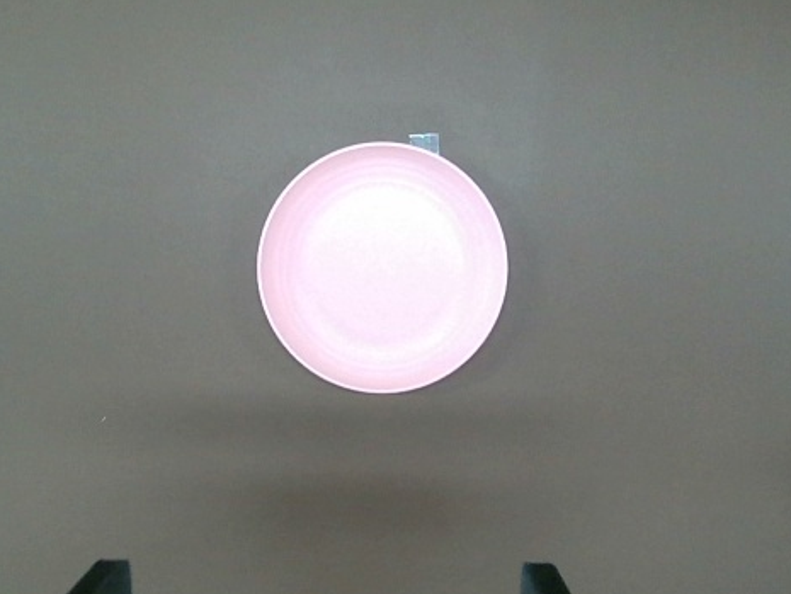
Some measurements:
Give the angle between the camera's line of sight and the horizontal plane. 87°
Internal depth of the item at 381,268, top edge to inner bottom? 1.3 cm
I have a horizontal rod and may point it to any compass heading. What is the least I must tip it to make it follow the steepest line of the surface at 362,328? 1°
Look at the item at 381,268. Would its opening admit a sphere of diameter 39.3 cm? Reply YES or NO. NO
